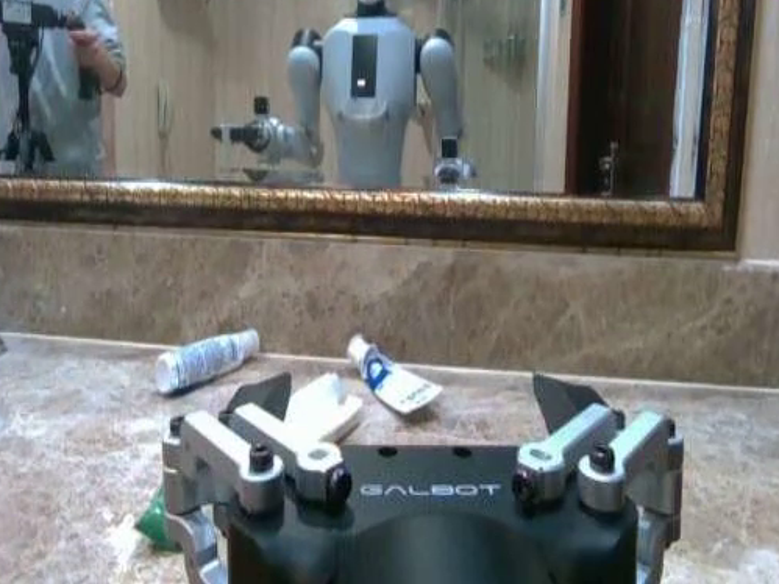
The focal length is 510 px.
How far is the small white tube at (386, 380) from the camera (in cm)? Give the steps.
True span ≈ 4.5 cm
Edges: (376, 397), (397, 364)
Apparent span = sqrt((397 - 376)^2 + (397 - 364)^2) = 39 px
Distance from the camera = focal length * true span / apparent span = 510 * 4.5 / 39 = 58.8 cm
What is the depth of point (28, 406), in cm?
56.6
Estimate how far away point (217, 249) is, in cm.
70.7
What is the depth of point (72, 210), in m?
0.72
